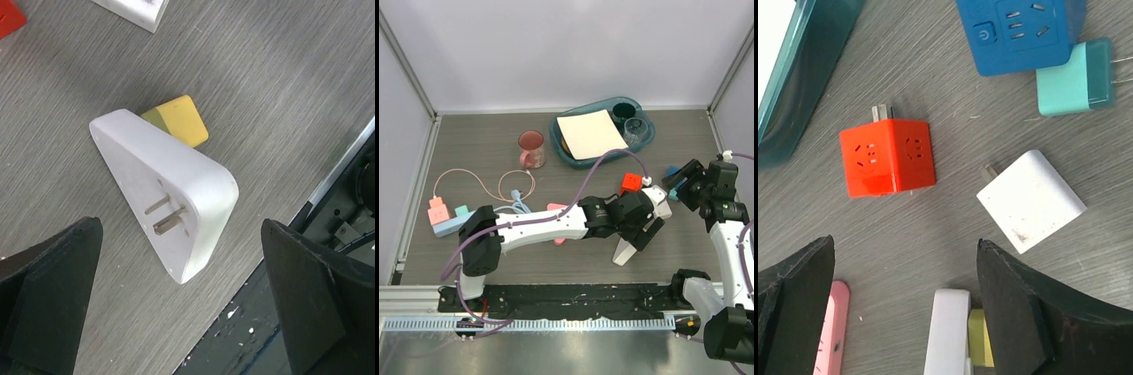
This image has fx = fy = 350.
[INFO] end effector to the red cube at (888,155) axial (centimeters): 12.3
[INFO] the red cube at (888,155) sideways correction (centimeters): left by 1.5
